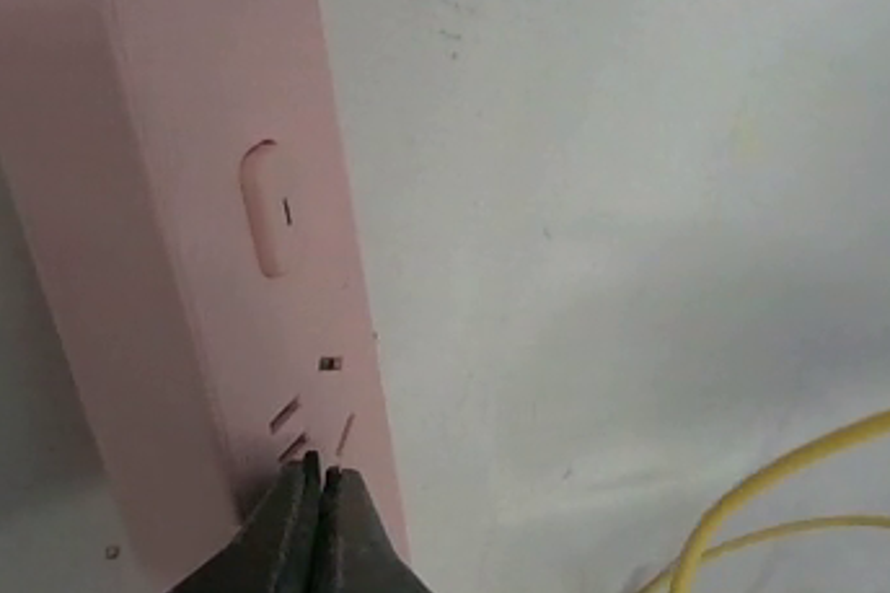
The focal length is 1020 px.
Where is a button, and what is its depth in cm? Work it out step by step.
Location: (270, 172)
Opposite edges: (267, 143), (279, 274)
Apparent size = √((279 - 267)² + (274 - 143)²) = 132 px
Actual size ≈ 1.7 cm
Depth = focal length × actual size / apparent size = 1020 × 1.7 / 132 = 13.1 cm
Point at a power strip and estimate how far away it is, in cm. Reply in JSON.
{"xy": [148, 63], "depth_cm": 11.6}
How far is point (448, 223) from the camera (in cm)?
20.2
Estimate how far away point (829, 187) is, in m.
0.287
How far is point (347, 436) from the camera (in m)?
0.158
